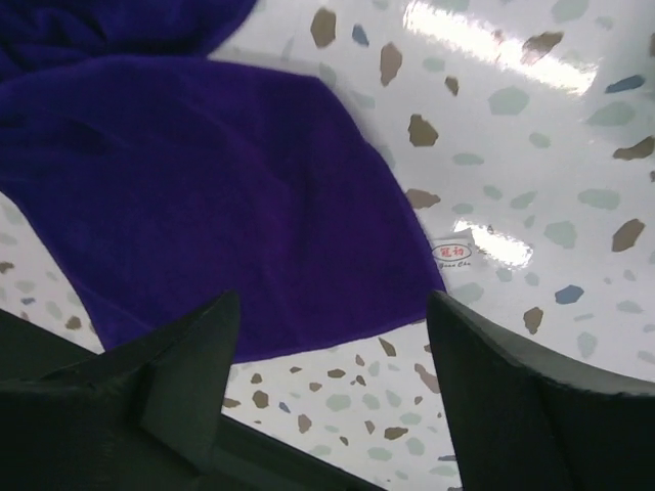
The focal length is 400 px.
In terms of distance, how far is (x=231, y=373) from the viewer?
327 mm

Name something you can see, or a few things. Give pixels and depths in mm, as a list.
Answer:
- small label (451, 252): 249 mm

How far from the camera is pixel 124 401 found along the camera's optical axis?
70mm

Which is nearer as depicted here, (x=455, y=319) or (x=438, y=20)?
(x=455, y=319)

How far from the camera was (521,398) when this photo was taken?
75mm

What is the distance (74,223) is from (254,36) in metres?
0.197

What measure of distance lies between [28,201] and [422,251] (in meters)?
0.295

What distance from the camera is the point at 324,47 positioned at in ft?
0.722

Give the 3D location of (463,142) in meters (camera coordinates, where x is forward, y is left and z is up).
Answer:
(0.223, -0.071, 0.061)

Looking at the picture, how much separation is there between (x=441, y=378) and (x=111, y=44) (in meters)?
0.266

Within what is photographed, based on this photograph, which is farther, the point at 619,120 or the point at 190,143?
the point at 190,143

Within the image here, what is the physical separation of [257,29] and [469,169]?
14.3 centimetres

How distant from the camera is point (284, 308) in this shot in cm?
28.8

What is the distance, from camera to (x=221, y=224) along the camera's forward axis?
0.901 ft

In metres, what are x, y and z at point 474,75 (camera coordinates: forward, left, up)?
(0.209, -0.073, 0.093)

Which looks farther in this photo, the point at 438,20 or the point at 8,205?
the point at 8,205

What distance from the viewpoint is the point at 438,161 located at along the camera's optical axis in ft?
0.755

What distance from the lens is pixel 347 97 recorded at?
22.8 centimetres
